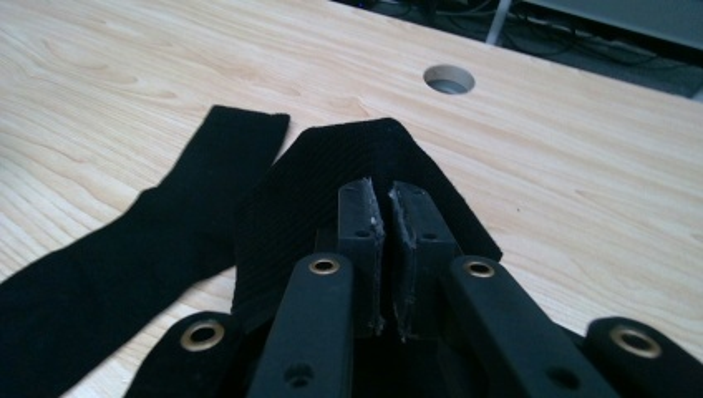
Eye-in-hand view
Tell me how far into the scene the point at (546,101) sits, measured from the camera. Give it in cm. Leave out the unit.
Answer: 33.2
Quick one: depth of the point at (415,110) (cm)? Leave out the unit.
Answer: 32.0
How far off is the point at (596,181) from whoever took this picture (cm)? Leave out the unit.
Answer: 27.1
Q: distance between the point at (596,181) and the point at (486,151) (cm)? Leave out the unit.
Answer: 8.3
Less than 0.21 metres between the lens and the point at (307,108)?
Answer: No.
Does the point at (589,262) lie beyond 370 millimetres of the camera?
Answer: No.
